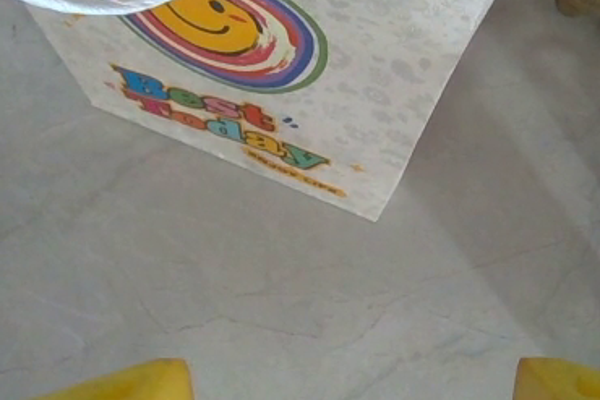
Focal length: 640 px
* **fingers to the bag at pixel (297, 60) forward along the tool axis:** 7 inches.
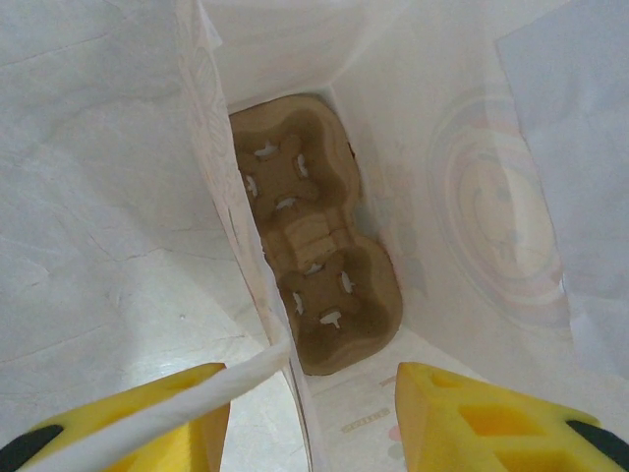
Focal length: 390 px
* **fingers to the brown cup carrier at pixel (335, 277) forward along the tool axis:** 9 inches.
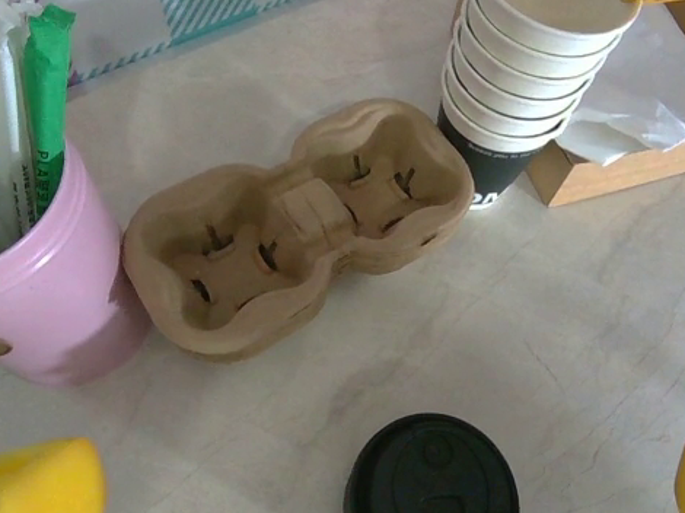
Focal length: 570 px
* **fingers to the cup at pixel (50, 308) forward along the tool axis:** 7 inches.
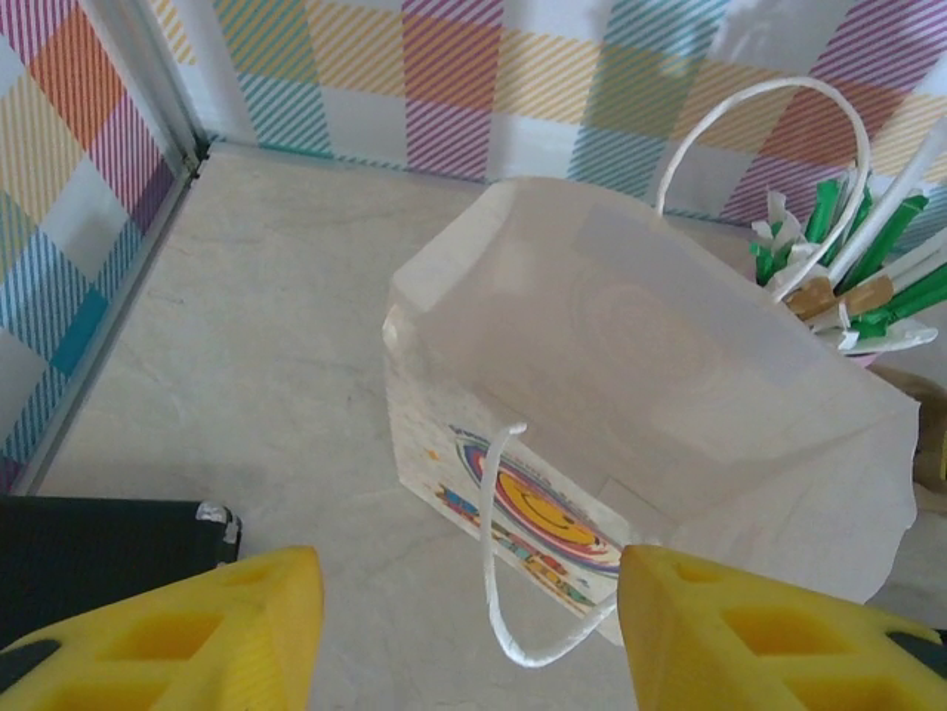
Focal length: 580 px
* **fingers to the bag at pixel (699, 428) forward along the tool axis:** 9 inches.
